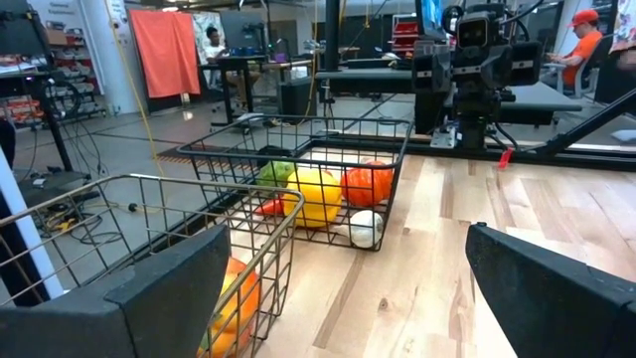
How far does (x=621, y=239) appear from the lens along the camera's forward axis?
0.40 m

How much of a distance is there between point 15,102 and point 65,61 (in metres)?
2.68

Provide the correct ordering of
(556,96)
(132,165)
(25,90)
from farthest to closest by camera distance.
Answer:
(132,165), (25,90), (556,96)

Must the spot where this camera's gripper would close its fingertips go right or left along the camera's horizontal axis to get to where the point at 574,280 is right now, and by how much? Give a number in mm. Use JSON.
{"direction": "right", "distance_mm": 43}

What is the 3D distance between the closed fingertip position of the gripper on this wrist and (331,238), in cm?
32.6

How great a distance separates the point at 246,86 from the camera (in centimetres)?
454.2

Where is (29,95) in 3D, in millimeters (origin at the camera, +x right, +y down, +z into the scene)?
(-2349, -696, 2568)

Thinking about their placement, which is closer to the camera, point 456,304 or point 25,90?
point 456,304

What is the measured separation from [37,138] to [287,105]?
2879 millimetres

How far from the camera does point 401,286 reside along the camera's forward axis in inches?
13.47

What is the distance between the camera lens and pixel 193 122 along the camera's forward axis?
4.86m

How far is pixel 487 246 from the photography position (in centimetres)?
9.6

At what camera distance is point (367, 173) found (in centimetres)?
48.5

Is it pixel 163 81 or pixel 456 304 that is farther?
pixel 163 81

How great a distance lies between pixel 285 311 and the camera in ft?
1.04

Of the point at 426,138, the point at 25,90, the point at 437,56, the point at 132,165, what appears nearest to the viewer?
the point at 437,56

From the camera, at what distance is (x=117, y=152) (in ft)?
12.11

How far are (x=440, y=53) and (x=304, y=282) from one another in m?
0.42

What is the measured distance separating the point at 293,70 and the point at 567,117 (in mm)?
4331

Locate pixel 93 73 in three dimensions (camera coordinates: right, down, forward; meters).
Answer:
(-3.580, -1.724, 5.024)

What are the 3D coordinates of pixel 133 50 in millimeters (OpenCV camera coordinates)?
(-2990, -2111, 5094)

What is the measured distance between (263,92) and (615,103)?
489.3 cm

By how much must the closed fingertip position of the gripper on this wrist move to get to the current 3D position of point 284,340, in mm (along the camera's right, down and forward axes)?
(-42, 122, 176)

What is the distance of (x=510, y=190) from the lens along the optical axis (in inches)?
21.42

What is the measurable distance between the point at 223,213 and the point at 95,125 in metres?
5.38

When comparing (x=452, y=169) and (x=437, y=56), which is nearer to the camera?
(x=437, y=56)

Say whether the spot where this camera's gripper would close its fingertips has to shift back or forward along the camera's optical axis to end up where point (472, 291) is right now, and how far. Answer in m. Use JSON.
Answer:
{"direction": "forward", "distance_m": 0.220}
